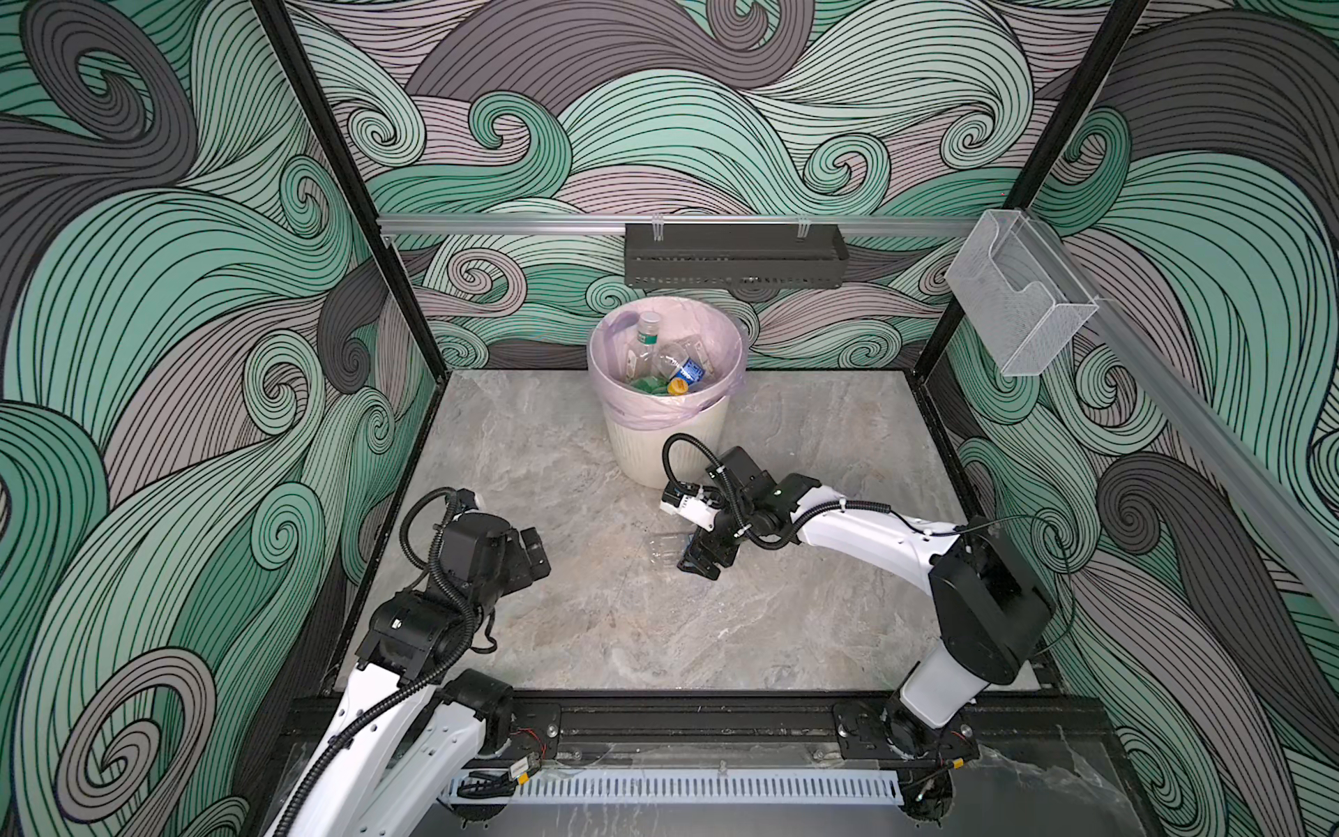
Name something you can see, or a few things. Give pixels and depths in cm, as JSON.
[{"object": "green bottle", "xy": [653, 385], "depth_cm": 92.1}, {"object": "clear bottle green cap", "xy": [645, 363], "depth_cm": 97.1}, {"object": "white slotted cable duct", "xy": [861, 787], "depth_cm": 71.0}, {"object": "pink bin liner bag", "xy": [616, 329], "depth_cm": 94.1}, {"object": "black base rail", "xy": [557, 728], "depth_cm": 74.8}]
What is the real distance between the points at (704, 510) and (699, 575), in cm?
10.4
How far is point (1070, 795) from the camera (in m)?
0.699
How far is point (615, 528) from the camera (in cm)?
96.8
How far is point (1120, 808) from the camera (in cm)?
68.8
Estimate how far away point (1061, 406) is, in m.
0.856
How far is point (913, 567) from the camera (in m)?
0.496
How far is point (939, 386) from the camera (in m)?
1.209
